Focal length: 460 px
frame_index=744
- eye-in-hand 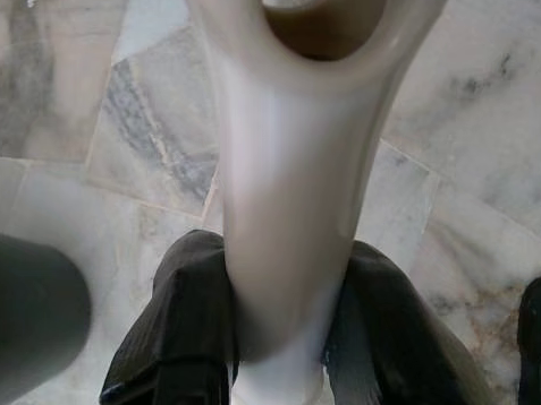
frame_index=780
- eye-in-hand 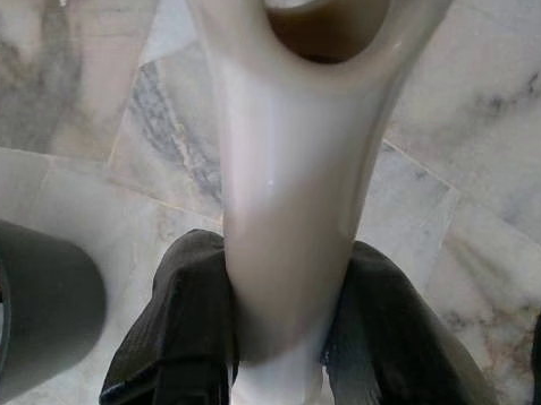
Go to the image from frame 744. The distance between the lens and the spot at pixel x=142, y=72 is 76.3cm.
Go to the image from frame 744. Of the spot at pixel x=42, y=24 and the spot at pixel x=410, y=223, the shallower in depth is the spot at pixel x=410, y=223.
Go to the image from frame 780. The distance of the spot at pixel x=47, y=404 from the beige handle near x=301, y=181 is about 81.7cm.
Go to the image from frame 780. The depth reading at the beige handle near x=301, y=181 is 6.2cm.
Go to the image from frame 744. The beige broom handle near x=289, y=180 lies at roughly 6.3cm from the camera.
